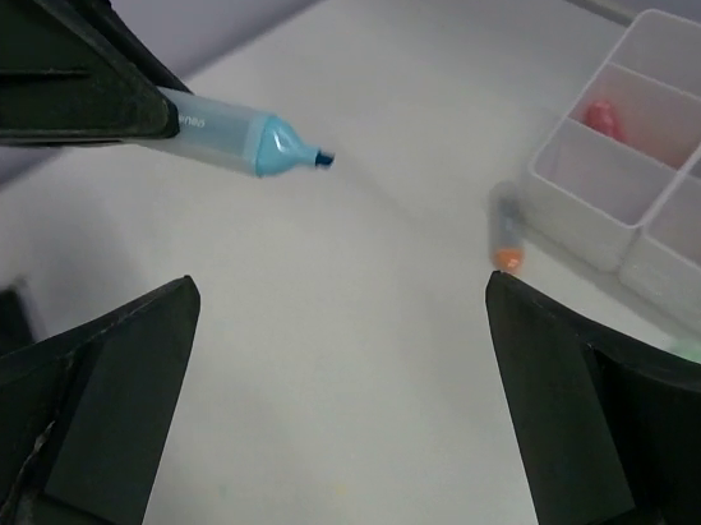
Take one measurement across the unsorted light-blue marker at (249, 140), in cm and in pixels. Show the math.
Real size ≈ 5.5 cm
Endpoints: (179, 122), (331, 162)
Size in the image = √((331 - 179)² + (162 - 122)²) = 157 px
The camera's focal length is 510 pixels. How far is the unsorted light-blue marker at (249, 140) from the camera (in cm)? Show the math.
Distance from the camera = focal length · real size / size in the image = 510 · 5.5 / 157 = 17.9 cm
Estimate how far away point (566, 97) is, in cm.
53.2
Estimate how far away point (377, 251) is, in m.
0.459
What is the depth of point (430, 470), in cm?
35.2
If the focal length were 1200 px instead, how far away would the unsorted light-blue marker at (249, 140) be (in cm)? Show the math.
Distance from the camera = focal length · real size / size in the image = 1200 · 5.5 / 157 = 42.0 cm
